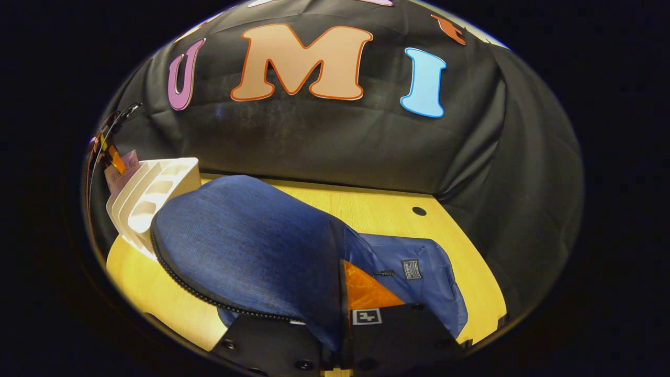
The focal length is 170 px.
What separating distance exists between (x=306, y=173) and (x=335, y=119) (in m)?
0.200

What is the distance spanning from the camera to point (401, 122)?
0.413 meters

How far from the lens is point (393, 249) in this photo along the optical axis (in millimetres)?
248

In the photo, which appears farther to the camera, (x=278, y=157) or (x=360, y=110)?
(x=278, y=157)

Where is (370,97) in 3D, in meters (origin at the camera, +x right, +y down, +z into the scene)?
(0.093, -0.286, 0.367)

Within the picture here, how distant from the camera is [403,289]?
18.5cm

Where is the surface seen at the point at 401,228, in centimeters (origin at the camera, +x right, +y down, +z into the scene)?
(17.4, 10.2, 40.8)

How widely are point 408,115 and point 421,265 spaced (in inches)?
17.04

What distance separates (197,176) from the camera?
0.848 feet

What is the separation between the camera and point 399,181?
1.746ft

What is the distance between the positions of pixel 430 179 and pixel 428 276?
0.439m

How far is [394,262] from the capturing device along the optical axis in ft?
0.750

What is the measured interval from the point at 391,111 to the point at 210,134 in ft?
1.745

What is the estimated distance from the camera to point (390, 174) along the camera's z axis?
0.512m

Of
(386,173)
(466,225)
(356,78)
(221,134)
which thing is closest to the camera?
(356,78)

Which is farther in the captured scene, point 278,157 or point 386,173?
point 386,173

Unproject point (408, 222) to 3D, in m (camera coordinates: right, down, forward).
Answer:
(0.204, 0.090, 0.431)

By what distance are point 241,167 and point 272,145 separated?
139 millimetres

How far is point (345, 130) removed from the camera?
0.417 meters

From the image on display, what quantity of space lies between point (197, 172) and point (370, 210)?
1.463ft

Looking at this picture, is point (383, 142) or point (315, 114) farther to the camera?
point (383, 142)

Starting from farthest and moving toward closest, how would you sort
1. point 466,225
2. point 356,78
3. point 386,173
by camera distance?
point 466,225 → point 386,173 → point 356,78

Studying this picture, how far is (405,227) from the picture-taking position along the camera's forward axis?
1.345 ft
